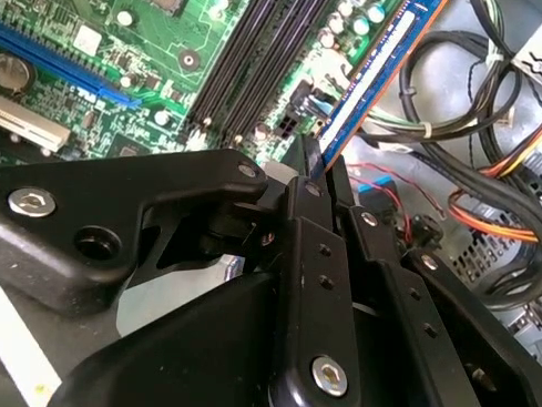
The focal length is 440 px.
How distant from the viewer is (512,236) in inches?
9.31

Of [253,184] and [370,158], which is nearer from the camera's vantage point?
[253,184]

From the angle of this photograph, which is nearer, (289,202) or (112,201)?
(112,201)

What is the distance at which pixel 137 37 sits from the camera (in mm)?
236

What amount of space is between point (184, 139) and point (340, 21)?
0.11m

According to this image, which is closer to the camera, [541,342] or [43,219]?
[43,219]

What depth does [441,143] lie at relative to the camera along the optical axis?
0.916 ft

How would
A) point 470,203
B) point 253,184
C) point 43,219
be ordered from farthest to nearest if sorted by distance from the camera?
point 470,203, point 253,184, point 43,219

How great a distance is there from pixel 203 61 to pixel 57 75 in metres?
0.08

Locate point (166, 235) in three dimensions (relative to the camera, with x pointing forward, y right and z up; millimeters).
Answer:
(96, -22, -7)

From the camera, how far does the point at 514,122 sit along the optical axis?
26.4 cm

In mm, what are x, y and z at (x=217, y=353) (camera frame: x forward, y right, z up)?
(68, -8, -23)

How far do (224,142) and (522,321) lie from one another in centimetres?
20.2

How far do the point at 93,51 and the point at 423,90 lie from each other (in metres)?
0.19

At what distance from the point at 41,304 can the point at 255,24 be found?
0.19 m

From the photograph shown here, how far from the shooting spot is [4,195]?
69 millimetres

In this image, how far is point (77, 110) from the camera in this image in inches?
10.17

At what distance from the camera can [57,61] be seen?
23.7 centimetres

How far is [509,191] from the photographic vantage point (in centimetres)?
21.4

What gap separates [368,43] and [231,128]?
9.1 cm

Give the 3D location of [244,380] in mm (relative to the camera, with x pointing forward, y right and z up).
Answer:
(66, -4, -26)

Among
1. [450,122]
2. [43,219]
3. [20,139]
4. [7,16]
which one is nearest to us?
[43,219]

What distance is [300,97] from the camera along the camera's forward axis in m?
0.23
